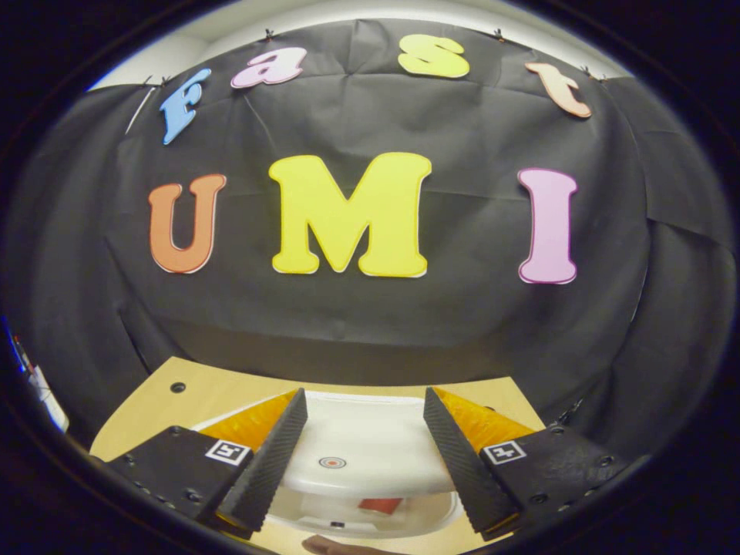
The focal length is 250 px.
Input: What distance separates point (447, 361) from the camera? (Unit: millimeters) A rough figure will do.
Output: 585 mm
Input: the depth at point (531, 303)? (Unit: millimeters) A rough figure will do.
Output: 508 mm
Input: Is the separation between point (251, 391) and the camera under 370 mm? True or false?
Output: False
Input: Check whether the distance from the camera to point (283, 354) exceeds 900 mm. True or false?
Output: False
